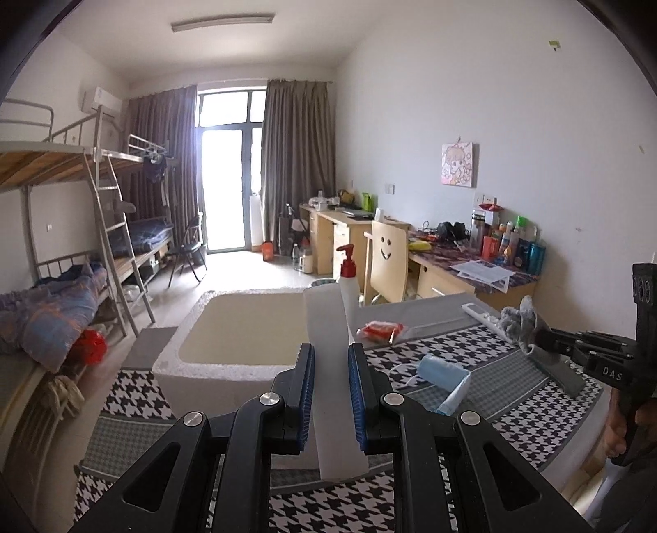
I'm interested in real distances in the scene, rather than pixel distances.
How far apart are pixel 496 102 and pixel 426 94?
2.375 feet

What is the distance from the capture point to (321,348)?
12.3 centimetres

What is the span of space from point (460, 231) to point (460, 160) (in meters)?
0.51

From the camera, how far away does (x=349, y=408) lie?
0.374ft

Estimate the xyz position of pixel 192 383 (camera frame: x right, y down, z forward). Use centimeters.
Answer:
(-11.0, 7.8, 16.9)

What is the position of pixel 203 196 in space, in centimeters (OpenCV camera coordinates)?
(-191.7, -133.9, 329.1)

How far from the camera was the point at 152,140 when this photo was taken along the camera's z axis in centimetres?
258.1

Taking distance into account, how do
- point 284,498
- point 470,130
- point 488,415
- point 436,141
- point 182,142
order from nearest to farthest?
point 284,498
point 488,415
point 470,130
point 436,141
point 182,142

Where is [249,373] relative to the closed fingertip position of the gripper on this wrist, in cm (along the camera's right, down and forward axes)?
(-6.2, 3.3, 4.9)

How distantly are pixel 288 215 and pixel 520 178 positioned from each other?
2.84 metres

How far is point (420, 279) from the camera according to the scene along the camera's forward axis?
1144 millimetres

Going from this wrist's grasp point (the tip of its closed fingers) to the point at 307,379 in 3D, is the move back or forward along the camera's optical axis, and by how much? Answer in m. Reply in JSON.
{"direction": "back", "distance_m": 0.038}

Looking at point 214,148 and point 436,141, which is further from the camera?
point 214,148

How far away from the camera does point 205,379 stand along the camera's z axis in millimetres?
168

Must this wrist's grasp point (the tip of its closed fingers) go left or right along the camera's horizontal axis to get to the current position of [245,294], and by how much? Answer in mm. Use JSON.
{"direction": "left", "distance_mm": 109}

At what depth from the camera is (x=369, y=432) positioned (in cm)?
6.8

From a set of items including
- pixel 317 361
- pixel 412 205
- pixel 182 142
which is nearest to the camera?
pixel 317 361

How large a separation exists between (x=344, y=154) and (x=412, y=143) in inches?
63.71

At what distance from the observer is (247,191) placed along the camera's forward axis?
3.56 metres

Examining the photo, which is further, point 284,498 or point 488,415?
point 488,415

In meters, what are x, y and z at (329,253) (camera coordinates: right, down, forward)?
(-0.017, -0.348, 2.781)

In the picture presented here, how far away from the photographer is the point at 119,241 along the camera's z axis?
225.0 cm

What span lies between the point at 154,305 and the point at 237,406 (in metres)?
2.55

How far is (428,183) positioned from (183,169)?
3.23m

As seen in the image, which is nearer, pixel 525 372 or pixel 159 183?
pixel 525 372

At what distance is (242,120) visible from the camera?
312.6cm

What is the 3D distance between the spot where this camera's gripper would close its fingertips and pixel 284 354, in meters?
0.23
